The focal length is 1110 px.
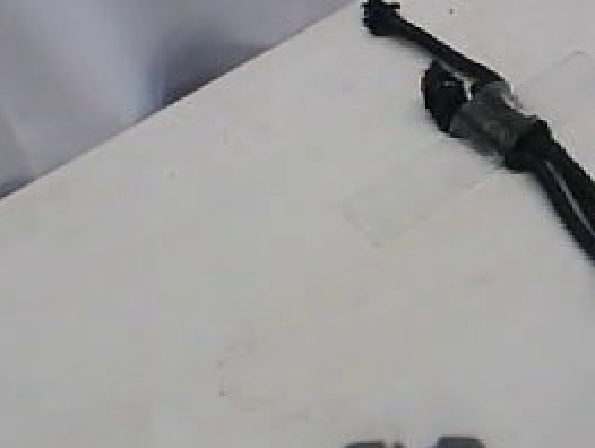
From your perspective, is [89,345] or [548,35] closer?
[89,345]

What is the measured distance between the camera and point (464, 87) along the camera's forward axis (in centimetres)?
51.7

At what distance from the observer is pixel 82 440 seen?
452 millimetres

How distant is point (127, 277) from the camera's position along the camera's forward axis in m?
0.50

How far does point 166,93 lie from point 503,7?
0.17 metres

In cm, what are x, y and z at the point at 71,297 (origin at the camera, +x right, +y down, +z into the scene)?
(-9.7, 3.2, 49.6)

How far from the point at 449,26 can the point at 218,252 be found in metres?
0.17

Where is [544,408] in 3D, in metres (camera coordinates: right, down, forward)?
(0.095, 0.071, 0.420)

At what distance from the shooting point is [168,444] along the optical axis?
17.45 inches

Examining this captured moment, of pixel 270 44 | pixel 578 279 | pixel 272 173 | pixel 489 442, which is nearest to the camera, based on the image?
pixel 489 442

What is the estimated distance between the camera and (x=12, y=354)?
1.586 ft

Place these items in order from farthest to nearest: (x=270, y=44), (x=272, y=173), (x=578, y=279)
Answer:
(x=270, y=44) → (x=272, y=173) → (x=578, y=279)

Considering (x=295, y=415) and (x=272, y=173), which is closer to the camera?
(x=295, y=415)

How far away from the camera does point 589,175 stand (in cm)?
48.3

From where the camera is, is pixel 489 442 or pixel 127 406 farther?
pixel 127 406

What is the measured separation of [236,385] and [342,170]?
4.56 inches

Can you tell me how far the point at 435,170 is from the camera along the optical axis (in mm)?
500

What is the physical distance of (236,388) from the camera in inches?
17.82

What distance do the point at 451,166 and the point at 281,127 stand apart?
8.6 centimetres

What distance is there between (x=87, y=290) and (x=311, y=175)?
0.365 feet

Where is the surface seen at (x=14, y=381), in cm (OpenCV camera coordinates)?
(-11.6, 6.5, 47.4)

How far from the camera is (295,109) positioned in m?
0.54

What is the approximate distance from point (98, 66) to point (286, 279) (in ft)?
0.44
